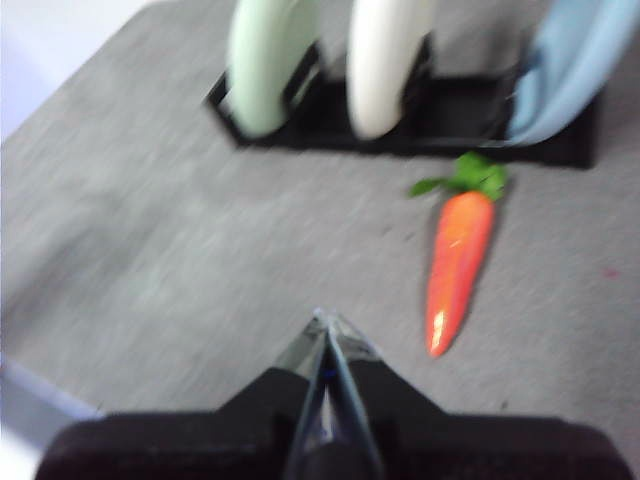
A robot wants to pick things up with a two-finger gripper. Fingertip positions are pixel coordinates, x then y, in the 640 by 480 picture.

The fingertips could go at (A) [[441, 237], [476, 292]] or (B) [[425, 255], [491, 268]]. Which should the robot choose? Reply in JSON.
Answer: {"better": "B", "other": "finger_hits_object"}

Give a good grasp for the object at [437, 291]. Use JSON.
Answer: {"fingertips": [[422, 269], [487, 283]]}

